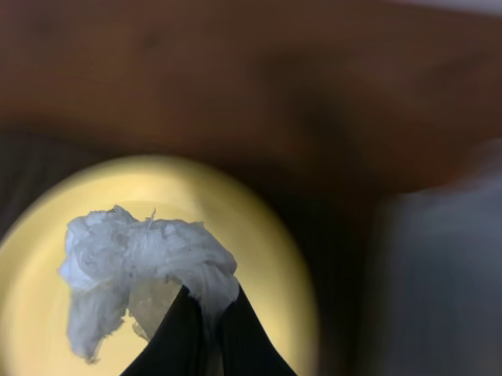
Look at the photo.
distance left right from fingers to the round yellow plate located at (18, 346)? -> 11.7 cm to the left
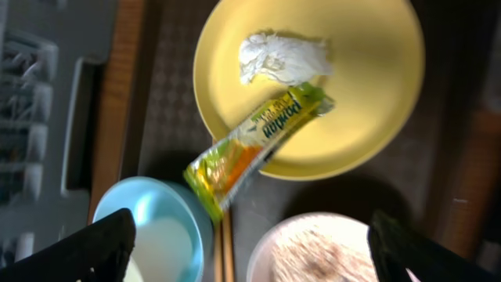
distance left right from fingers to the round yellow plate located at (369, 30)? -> 9.8 cm to the right
